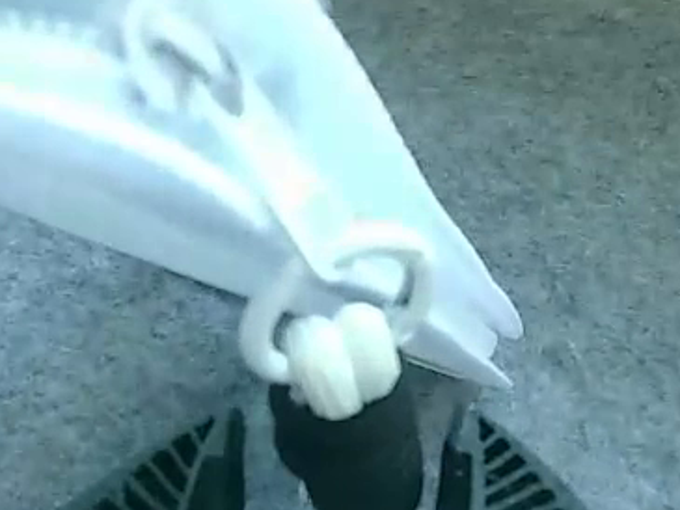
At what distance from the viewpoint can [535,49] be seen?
1.274 feet

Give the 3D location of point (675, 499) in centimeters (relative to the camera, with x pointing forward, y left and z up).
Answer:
(22.3, -8.8, -6.4)

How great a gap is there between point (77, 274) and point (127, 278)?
0.058 ft

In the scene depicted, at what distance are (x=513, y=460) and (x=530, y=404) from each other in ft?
0.438

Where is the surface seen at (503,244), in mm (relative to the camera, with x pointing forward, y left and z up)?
(294, -57, 3)

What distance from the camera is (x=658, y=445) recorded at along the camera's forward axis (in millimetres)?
235

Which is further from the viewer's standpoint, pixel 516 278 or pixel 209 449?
pixel 516 278

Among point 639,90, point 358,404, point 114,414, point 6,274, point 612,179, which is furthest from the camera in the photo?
point 639,90

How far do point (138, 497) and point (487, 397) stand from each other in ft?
0.515

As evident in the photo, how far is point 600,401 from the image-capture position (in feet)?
0.807

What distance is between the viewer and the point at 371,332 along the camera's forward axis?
0.332ft

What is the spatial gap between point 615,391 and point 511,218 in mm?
79

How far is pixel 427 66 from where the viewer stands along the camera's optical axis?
379mm

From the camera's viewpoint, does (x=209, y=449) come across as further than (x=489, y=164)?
No

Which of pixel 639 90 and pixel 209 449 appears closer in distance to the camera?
pixel 209 449

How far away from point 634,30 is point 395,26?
4.33 inches

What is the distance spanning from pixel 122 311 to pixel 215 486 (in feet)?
0.533

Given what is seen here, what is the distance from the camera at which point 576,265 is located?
0.287 meters

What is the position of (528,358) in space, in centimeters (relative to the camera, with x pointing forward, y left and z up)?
(25.7, -5.7, -3.1)

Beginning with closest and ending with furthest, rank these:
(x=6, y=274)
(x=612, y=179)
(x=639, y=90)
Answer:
(x=6, y=274) < (x=612, y=179) < (x=639, y=90)

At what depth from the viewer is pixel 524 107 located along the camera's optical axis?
0.355m

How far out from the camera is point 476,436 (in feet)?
0.396

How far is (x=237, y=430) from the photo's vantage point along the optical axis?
12.4 centimetres
